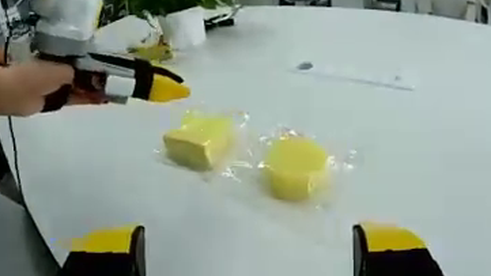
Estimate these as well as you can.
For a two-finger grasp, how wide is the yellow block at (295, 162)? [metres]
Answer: About 0.07 metres.
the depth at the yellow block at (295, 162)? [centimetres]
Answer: About 33 centimetres.
